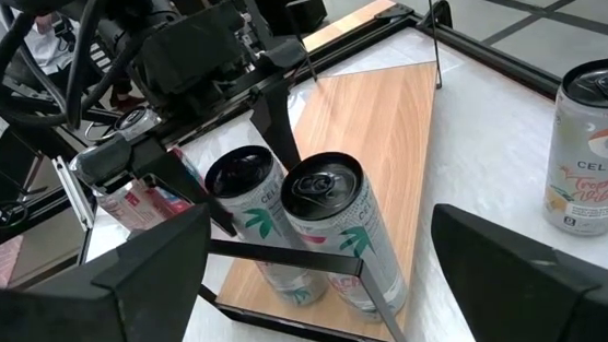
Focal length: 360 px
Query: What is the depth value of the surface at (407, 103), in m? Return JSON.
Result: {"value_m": 0.487}
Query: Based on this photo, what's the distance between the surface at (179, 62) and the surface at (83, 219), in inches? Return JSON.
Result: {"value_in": 23.0}
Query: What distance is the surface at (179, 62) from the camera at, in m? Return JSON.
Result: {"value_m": 0.190}
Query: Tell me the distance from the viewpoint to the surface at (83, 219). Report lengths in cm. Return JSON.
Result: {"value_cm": 63.9}
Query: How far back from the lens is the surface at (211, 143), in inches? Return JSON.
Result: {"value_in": 27.2}
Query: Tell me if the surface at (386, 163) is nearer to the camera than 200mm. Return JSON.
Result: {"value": false}
